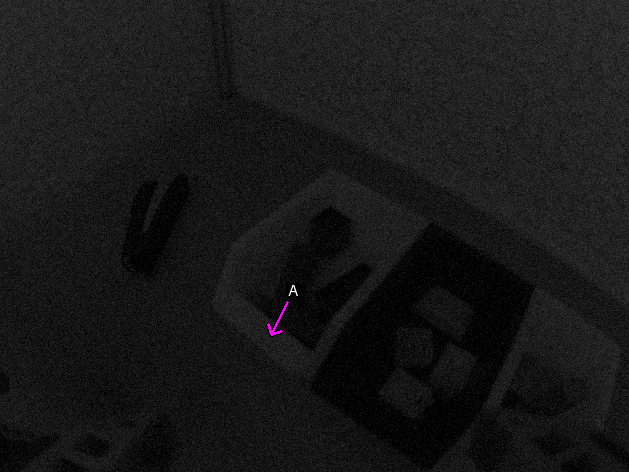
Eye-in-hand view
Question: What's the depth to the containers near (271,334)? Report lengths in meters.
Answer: 0.30 meters.

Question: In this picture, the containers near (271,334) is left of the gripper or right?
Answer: Left.

